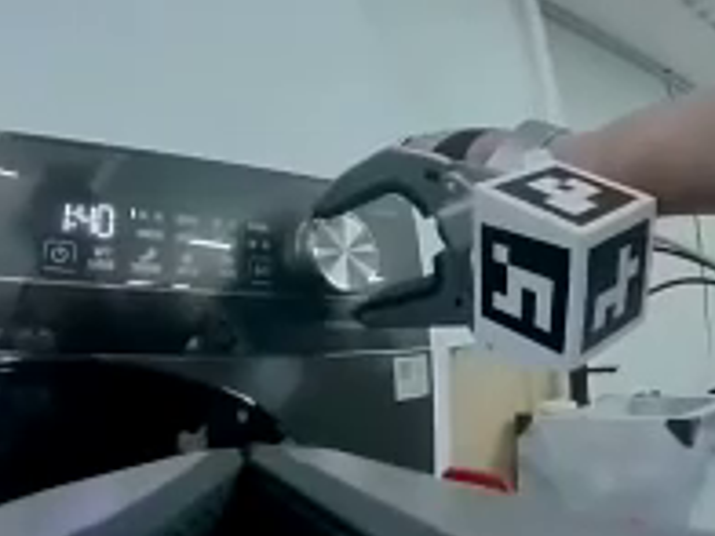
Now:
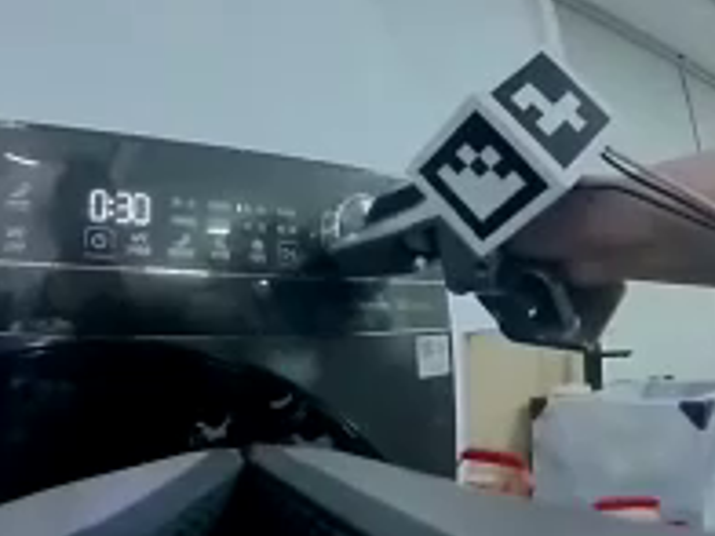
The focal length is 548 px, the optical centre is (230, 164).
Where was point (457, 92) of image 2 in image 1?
[444, 112]
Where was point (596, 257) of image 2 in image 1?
moved
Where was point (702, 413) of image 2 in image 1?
[688, 431]
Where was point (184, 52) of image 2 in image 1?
[168, 61]
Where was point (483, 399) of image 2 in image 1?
[465, 417]
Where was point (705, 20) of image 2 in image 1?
[694, 35]
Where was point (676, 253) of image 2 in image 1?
moved
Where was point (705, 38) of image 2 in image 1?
[694, 53]
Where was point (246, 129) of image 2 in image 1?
[230, 140]
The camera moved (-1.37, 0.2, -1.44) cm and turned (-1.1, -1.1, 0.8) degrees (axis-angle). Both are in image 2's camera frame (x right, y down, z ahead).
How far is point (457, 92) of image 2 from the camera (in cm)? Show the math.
Match in image 1: (444, 112)
Lens distortion: too large to triangulate
Estimated depth ≈ 160.5 cm
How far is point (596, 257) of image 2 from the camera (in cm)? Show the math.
Match in image 1: it moved, so can't triangulate
Estimated depth ≈ 26.5 cm
